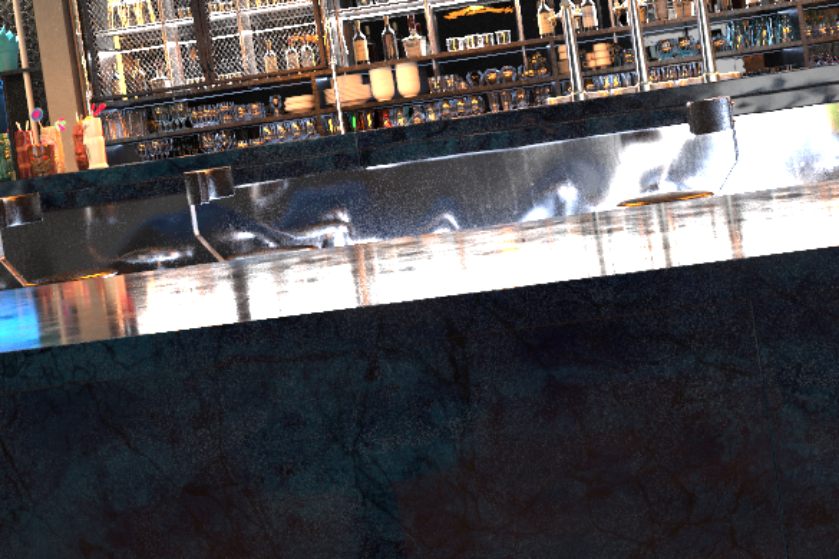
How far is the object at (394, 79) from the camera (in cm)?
800.3
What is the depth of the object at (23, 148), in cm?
543.5
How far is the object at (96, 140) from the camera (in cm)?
540.0
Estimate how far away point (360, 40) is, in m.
8.11
